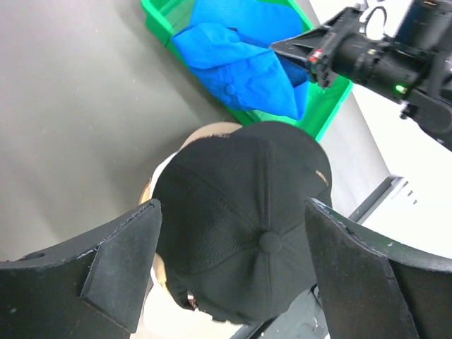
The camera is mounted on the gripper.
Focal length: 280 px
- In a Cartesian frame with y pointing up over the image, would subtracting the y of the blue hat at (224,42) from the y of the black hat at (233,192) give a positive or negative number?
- Negative.
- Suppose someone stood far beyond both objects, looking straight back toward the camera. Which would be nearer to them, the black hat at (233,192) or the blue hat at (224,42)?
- The blue hat.
